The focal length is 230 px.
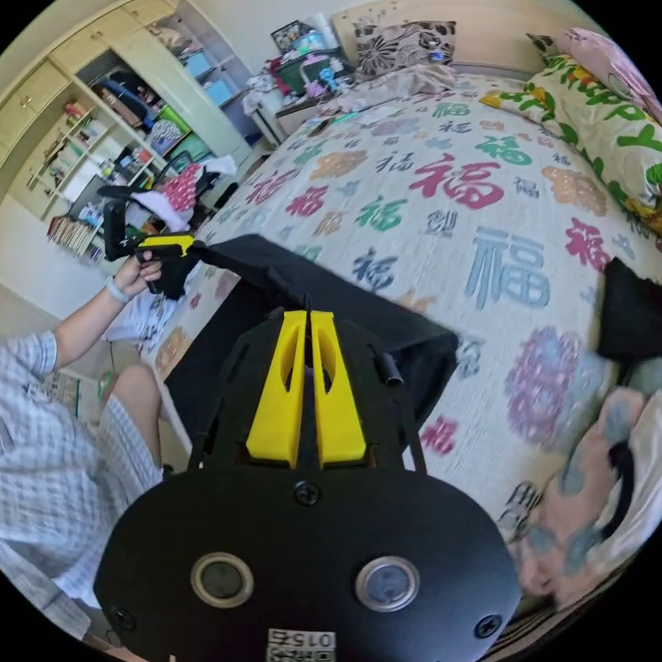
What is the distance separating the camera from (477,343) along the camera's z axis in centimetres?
28.5

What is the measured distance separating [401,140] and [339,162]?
214mm

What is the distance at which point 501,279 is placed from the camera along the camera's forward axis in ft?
0.976

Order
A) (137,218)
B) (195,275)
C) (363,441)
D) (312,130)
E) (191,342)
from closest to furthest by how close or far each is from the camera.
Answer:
(363,441) → (191,342) → (195,275) → (312,130) → (137,218)

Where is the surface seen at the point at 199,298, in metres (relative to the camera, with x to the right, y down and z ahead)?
(-0.385, -0.092, 0.596)

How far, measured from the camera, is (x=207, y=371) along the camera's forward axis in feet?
1.535

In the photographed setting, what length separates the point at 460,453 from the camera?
0.801ft

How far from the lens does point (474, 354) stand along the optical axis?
11.11 inches

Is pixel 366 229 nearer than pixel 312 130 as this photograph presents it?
Yes

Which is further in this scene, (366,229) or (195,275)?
(195,275)

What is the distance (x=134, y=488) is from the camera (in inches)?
13.16

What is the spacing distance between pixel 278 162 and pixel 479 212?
0.863 m

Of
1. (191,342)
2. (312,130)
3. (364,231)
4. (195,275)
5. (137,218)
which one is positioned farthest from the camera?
(137,218)

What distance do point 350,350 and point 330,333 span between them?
1.4cm

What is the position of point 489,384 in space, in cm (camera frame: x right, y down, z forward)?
(21.1, 7.3, 26.0)

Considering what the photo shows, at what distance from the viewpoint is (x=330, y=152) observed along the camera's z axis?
2.172 ft

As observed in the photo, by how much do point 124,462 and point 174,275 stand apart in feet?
1.916

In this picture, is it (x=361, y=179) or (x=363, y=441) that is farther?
(x=361, y=179)

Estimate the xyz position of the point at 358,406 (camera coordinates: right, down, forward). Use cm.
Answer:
(0.9, 2.5, 7.3)

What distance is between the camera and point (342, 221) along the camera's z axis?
0.477 meters

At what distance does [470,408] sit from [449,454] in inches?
2.54

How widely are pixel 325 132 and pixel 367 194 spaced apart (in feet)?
2.059

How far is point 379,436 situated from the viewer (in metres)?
0.065
